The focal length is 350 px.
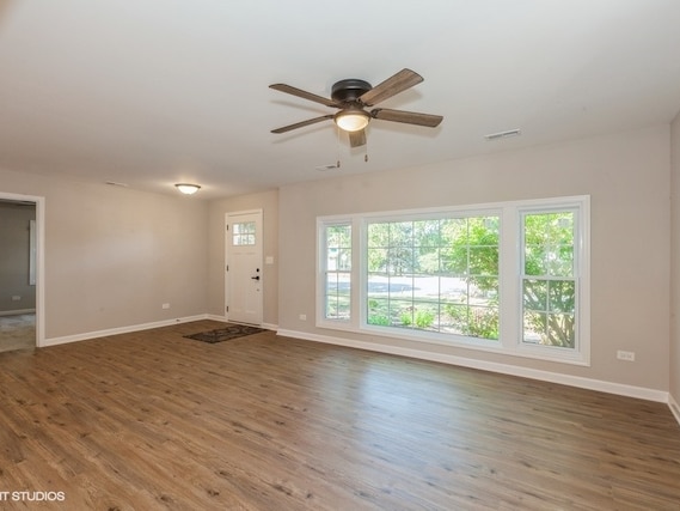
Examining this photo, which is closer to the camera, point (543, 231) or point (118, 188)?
point (543, 231)

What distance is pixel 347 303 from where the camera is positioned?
5.56 m

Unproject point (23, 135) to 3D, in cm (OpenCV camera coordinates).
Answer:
(-319, -121, 362)

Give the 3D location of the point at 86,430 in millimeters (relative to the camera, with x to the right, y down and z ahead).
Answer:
(-1967, 1356, 2782)

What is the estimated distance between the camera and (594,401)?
3303 mm

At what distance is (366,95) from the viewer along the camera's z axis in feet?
7.43

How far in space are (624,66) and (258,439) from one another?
3610 millimetres

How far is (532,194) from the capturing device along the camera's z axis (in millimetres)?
3953

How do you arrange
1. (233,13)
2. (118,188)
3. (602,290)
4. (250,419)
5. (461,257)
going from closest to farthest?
(233,13)
(250,419)
(602,290)
(461,257)
(118,188)

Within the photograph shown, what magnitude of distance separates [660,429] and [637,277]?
53.6 inches

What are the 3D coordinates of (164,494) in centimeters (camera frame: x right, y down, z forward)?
(-100, 136, 204)

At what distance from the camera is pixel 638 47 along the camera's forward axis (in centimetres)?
210

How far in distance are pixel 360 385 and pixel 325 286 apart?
2.23 meters

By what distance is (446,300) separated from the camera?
4.68 meters

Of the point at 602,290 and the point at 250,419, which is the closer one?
the point at 250,419

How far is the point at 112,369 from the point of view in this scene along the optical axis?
14.1 ft

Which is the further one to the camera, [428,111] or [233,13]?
[428,111]

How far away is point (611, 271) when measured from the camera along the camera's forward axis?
11.5 feet

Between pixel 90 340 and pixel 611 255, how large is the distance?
7.22 meters

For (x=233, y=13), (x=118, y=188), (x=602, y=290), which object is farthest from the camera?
(x=118, y=188)

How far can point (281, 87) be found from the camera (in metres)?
2.09

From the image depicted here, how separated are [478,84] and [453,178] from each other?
198cm

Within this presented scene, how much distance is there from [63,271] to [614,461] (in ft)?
23.2
